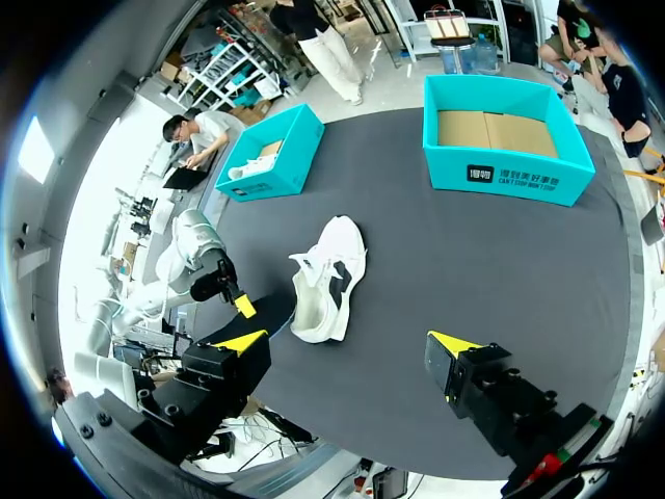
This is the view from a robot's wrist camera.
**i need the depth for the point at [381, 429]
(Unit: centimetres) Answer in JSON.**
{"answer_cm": 36}

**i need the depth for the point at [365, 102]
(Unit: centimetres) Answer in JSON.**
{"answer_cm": 187}

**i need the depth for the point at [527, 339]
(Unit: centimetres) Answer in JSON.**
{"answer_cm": 29}

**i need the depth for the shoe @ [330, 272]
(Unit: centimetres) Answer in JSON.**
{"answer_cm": 43}

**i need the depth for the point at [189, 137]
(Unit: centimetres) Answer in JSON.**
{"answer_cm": 123}

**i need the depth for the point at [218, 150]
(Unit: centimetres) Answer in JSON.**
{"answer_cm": 127}

